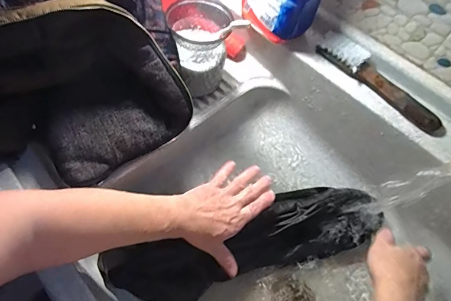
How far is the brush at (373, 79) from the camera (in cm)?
52.9
